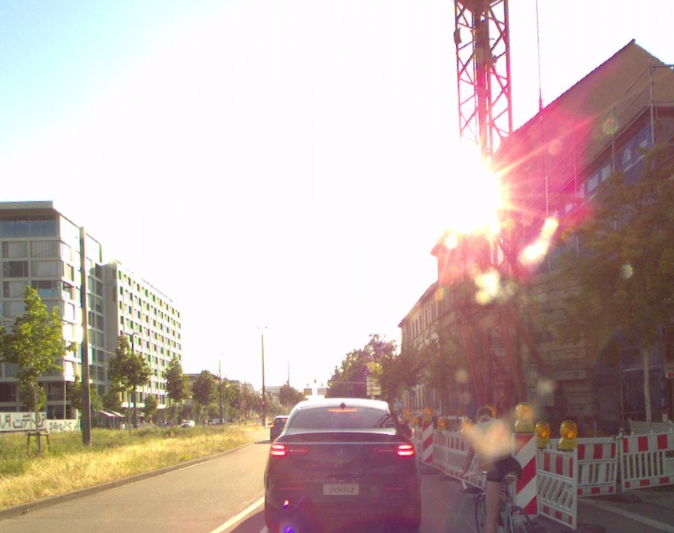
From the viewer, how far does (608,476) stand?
10.7 meters

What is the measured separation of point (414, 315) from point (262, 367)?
2011 cm

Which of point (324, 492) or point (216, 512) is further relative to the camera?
point (216, 512)

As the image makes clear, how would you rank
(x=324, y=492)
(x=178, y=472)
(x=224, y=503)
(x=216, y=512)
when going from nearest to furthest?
(x=324, y=492) < (x=216, y=512) < (x=224, y=503) < (x=178, y=472)

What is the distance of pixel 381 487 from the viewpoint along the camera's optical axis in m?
6.53

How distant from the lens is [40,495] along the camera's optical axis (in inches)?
389

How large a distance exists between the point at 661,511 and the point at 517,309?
750cm

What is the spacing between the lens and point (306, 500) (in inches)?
263

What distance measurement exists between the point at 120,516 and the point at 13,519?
5.10 ft

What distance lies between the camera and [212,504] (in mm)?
9508

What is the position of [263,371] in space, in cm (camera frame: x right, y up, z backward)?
(-906, -1279, -7311)

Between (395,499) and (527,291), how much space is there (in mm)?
11806

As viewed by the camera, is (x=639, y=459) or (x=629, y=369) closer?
(x=639, y=459)

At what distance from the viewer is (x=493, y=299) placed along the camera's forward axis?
14889mm

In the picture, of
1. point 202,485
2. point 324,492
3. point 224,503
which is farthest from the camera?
point 202,485

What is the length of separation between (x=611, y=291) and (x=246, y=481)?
8595 mm

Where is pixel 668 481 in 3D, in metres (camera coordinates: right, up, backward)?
(5.78, -3.66, -9.87)

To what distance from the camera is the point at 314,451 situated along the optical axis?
6831mm

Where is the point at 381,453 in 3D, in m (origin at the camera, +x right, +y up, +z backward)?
(0.53, -2.18, -6.85)

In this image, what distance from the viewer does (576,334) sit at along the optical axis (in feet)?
42.0

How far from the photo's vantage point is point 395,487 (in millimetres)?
6716

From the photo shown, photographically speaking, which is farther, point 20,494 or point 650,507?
point 20,494

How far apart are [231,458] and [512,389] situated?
9.79 meters
